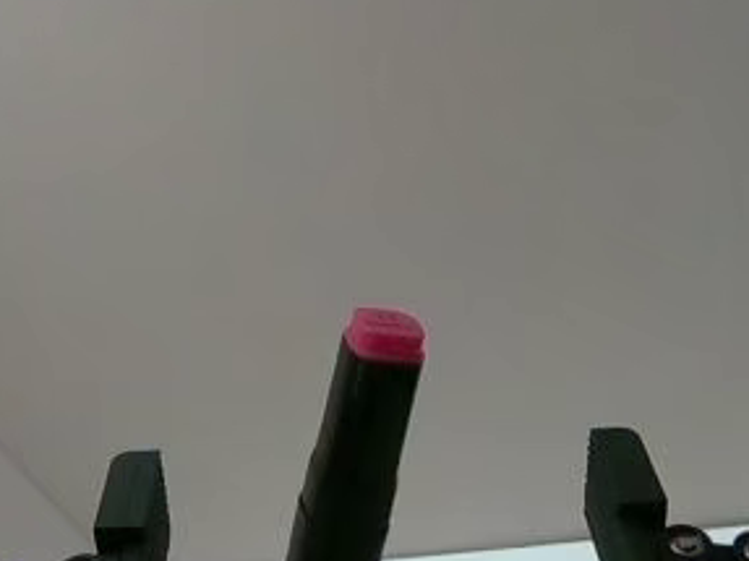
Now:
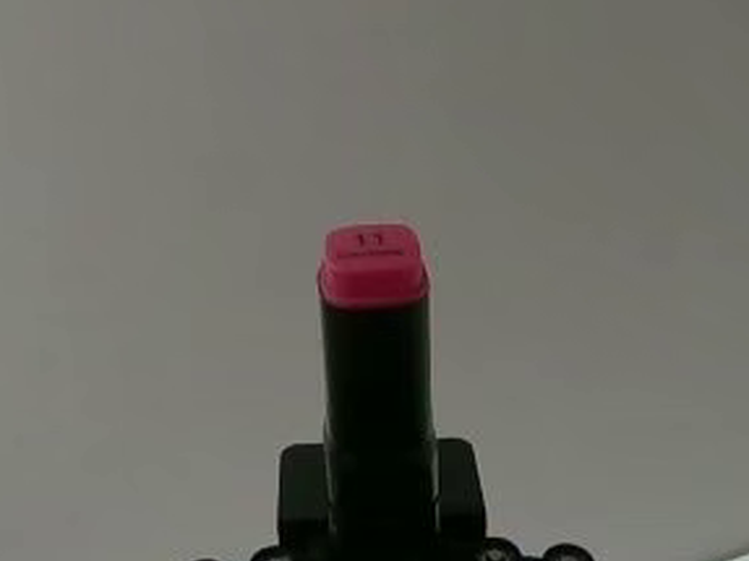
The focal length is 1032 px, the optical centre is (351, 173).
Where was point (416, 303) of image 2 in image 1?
on the gripper
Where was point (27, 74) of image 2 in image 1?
out of view
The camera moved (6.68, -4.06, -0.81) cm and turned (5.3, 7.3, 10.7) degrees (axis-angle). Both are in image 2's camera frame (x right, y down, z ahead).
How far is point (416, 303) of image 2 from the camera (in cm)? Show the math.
Same point in image 1: it moves with the camera, so can't triangulate
Depth by eye ≈ 14.1 cm
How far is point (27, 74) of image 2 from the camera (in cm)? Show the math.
Same point in image 1: out of view, so can't triangulate
Depth by eye ≈ 36.2 cm
